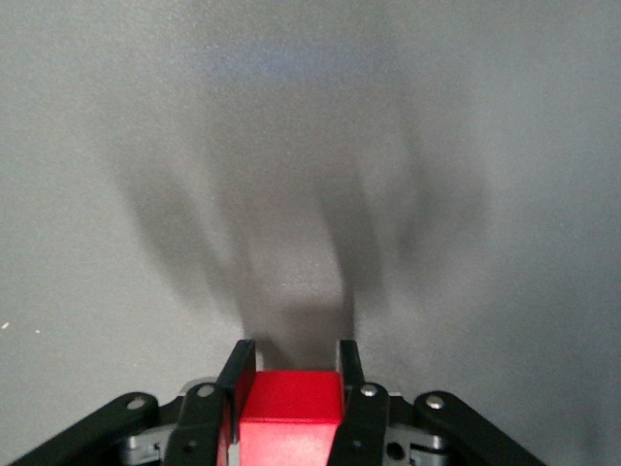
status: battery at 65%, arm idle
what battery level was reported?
65%
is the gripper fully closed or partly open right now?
partly open, around a block
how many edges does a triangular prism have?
9
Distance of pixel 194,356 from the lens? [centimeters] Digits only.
16.4
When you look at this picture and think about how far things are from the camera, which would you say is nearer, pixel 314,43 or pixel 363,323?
pixel 314,43
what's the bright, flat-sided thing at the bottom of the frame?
a red block
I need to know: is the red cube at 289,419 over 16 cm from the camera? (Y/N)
N
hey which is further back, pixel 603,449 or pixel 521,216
pixel 603,449
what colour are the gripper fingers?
mostly black
